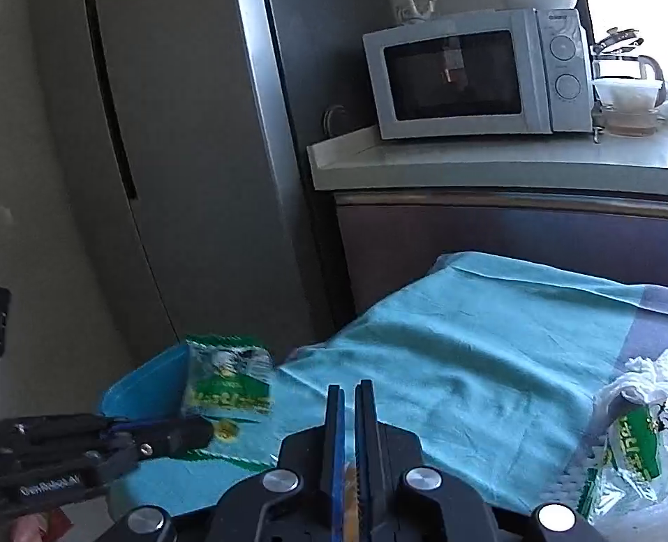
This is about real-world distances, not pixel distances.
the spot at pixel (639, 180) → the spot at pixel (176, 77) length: 83.1 cm.
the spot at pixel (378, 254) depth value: 79.4 cm.
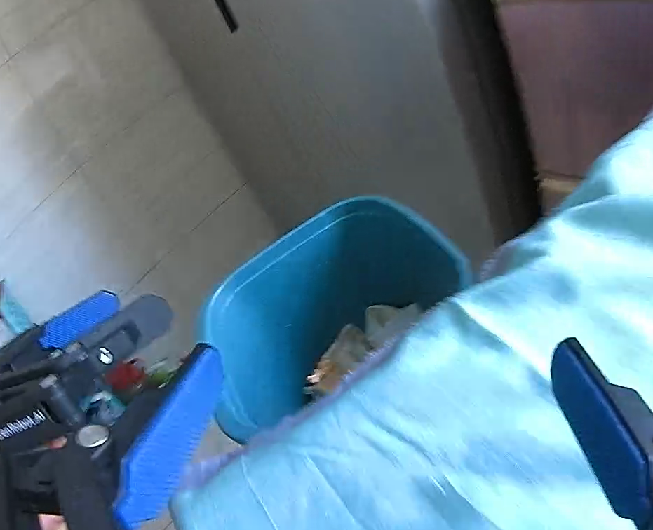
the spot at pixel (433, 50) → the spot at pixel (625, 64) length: 26.1 cm.
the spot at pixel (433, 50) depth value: 51.8 cm.
